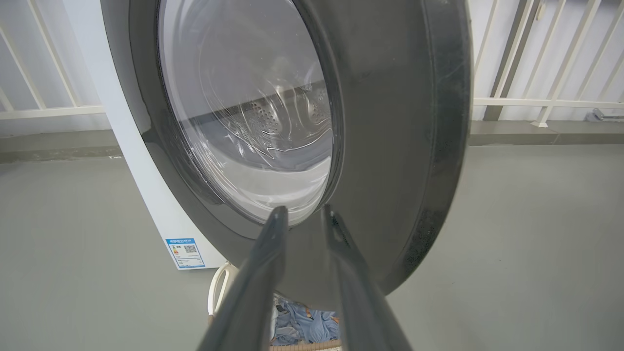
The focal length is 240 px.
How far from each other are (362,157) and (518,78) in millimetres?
1762

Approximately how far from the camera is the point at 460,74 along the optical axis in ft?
0.34

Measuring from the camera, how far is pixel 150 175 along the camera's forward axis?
0.47 m

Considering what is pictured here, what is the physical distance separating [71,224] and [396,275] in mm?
1067

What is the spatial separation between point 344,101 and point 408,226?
0.277 feet

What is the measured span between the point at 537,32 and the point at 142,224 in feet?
6.66

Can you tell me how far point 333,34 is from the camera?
13.1 centimetres

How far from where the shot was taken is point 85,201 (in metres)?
0.90

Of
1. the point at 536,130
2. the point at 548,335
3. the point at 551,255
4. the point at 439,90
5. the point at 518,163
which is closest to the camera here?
the point at 439,90

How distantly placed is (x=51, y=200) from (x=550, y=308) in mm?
1635

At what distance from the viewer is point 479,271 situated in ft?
2.06

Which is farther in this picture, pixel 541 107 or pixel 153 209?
pixel 541 107

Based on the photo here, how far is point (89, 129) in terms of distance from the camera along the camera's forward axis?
4.417ft

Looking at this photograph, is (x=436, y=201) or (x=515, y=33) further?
(x=515, y=33)

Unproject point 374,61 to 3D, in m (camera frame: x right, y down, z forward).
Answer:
(0.032, -0.056, 0.122)

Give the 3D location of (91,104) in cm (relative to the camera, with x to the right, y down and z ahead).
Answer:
(-113.4, -34.7, 119.2)

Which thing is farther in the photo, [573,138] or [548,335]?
[573,138]

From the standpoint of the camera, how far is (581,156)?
47.02 inches

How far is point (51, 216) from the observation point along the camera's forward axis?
0.81m

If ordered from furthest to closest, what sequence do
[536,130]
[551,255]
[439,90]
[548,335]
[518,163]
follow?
1. [536,130]
2. [518,163]
3. [551,255]
4. [548,335]
5. [439,90]

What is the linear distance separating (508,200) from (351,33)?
1.08 metres

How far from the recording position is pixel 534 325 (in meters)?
0.50

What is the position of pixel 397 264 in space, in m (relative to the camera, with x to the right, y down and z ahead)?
(0.057, 0.062, 0.161)
